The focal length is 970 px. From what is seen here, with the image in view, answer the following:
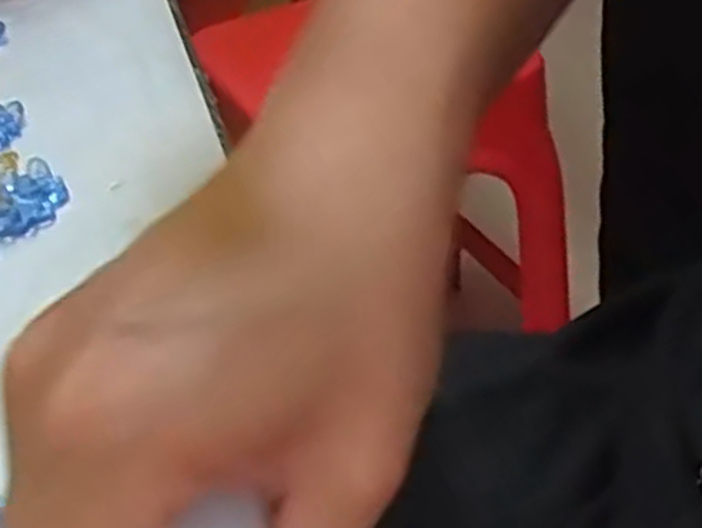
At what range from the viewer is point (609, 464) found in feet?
1.057

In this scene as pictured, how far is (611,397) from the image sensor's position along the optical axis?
1.075ft

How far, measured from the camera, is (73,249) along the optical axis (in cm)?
30.7

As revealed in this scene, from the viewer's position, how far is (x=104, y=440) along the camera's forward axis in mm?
132

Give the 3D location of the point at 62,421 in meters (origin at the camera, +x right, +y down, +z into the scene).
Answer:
(-0.041, 0.022, 0.134)

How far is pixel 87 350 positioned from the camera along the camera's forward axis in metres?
0.140

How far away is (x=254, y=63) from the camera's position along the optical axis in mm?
1056

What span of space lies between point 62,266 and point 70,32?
166 mm

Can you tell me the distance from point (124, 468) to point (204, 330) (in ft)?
0.075

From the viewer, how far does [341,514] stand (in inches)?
6.00

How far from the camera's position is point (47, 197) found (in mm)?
322

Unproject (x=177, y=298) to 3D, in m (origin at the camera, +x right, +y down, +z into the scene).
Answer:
(-0.026, 0.005, 0.144)

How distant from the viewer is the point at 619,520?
1.024 feet

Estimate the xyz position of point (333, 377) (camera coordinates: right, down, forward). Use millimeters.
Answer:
(-3, 17, 146)
